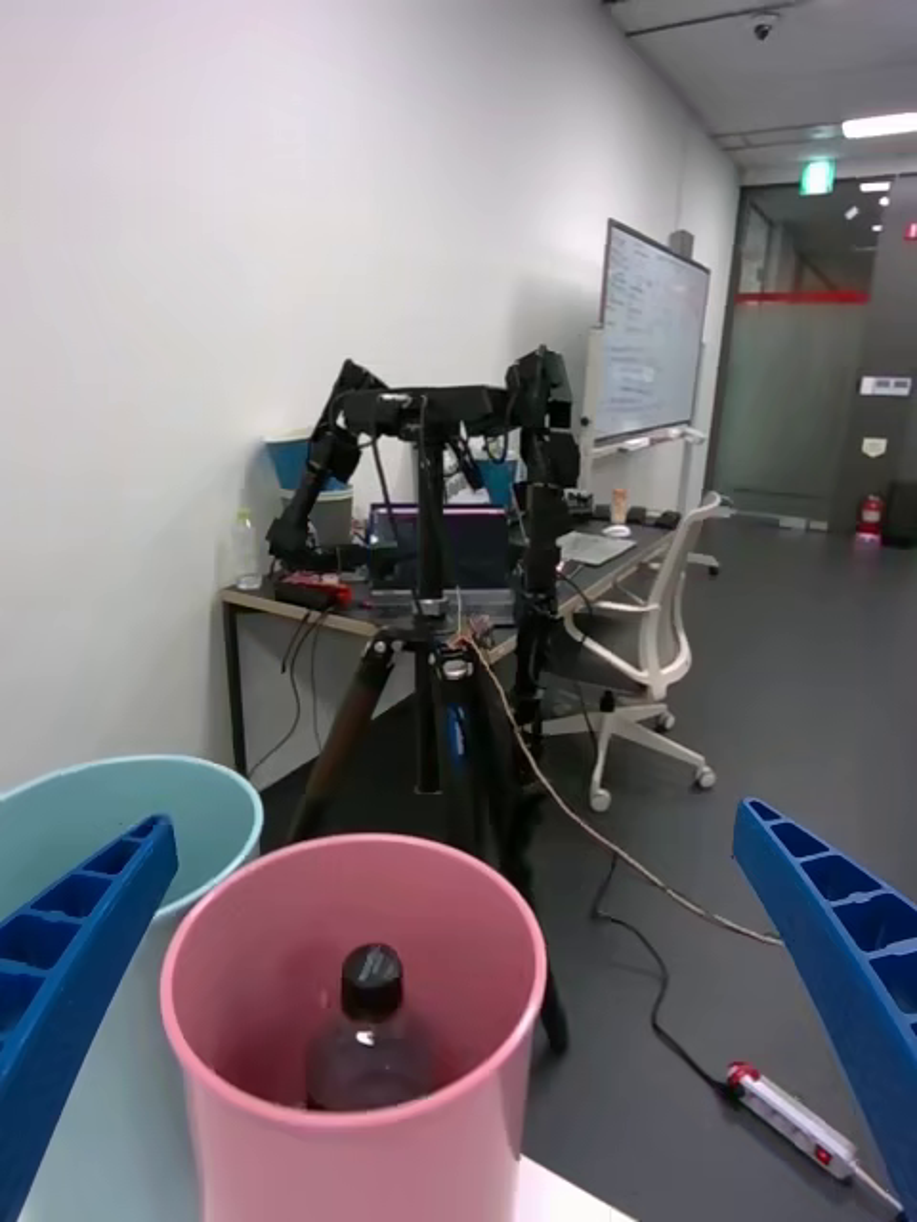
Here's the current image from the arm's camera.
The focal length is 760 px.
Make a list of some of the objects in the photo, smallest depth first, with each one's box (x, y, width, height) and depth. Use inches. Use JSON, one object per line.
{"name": "clear plastic bottle", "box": [306, 943, 130, 168], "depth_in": 13.6}
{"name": "pink plastic cup", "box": [160, 836, 386, 386], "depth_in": 15.1}
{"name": "light blue plastic cup", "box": [0, 756, 264, 466], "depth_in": 15.1}
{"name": "black tripod", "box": [290, 426, 279, 628], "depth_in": 36.1}
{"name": "white power strip", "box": [728, 1062, 174, 152], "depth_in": 50.0}
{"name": "blue bin", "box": [266, 430, 82, 63], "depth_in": 75.8}
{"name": "laptop", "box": [367, 502, 147, 120], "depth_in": 76.9}
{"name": "clear plastic bottle", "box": [233, 508, 29, 82], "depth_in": 77.9}
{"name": "white office chair", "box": [543, 493, 179, 318], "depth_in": 92.6}
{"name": "laptop", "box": [558, 531, 78, 36], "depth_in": 96.2}
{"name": "blue bin", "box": [478, 458, 40, 50], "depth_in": 109.7}
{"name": "whiteboard", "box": [594, 221, 115, 224], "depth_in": 143.2}
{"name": "green exit sign", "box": [800, 158, 35, 39], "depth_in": 223.9}
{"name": "red fire extinguisher", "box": [856, 495, 29, 49], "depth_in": 227.9}

